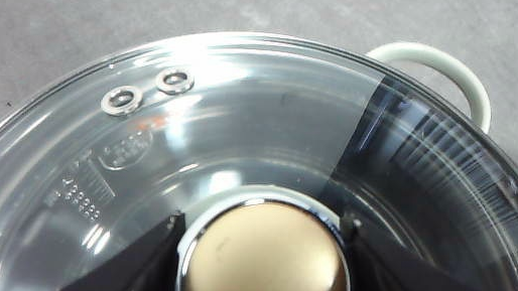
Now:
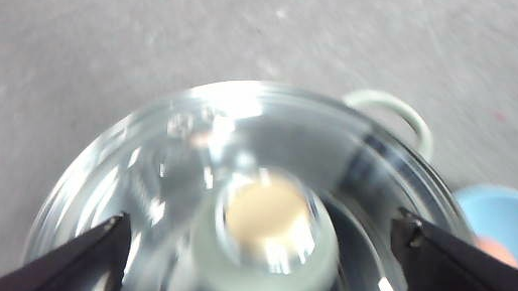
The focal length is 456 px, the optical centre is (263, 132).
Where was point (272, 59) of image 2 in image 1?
[259, 6]
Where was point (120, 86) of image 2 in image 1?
[67, 48]
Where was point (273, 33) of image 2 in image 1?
out of view
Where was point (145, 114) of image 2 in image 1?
[72, 86]
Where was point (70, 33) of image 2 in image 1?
out of view
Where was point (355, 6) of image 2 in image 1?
out of view
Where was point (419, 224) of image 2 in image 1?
on the gripper
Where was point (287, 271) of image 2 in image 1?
out of view
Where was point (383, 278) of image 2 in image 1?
hidden
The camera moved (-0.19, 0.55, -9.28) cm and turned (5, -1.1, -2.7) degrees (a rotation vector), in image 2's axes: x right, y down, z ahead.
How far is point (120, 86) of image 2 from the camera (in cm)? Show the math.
Same point in image 1: (67, 48)
Lens distortion: small
Corrected for the turn = (67, 48) rotated by (-5, 1.1, 2.7) degrees = (83, 80)
Shift in x = 83 - 120 = -37 px
Pixels from centre = 83 - 263 = -180 px
Depth = (focal length · move right - pixels from centre · move ahead) / shift = (456 · (-0.19) - (-180) · (-9.28)) / (-37) = (-86.64 - 1670.4) / (-37) = -1757.04 / (-37) = 47.5 cm
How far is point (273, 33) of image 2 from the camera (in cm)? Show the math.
Same point in image 1: out of view, so can't triangulate
Depth ≈ 52.3 cm
